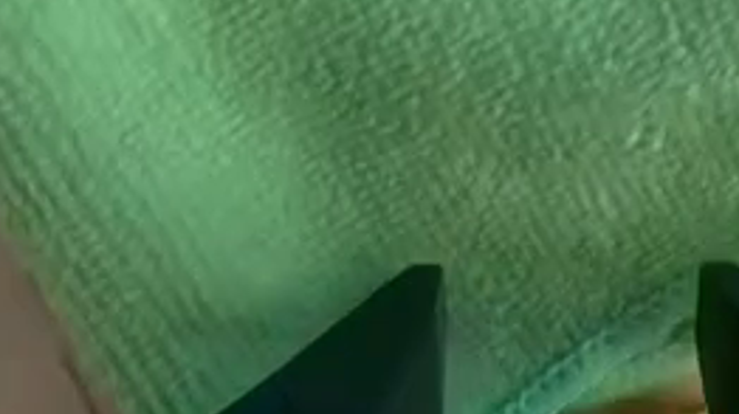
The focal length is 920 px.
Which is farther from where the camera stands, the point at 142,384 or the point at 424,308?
the point at 142,384

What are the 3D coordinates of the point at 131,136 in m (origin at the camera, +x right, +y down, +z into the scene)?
(-0.027, -0.008, 0.108)

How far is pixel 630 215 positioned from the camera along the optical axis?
11.0 centimetres

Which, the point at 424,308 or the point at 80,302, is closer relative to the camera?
the point at 424,308

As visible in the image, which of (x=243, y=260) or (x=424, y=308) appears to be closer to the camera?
(x=424, y=308)

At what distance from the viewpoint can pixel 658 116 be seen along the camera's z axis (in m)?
0.11

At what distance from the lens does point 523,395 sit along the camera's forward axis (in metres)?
0.12

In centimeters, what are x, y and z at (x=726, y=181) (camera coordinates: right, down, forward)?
(4.4, -0.3, 10.9)

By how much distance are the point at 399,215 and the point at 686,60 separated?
39mm

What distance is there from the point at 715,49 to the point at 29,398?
9.5 cm

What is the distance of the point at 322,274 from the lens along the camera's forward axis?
4.47 inches

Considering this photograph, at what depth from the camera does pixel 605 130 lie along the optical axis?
0.351 feet

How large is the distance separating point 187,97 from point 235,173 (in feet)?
0.03

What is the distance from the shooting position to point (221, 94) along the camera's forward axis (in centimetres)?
10.9

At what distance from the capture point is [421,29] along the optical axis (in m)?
0.10

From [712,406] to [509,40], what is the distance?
0.05m

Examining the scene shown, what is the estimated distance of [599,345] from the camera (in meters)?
0.12

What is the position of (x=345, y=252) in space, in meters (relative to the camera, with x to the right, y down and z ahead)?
(-0.002, 0.005, 0.113)

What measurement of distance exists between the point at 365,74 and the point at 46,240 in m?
0.04

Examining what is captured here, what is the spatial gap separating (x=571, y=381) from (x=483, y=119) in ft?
0.12

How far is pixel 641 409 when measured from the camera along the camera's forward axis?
0.12 m
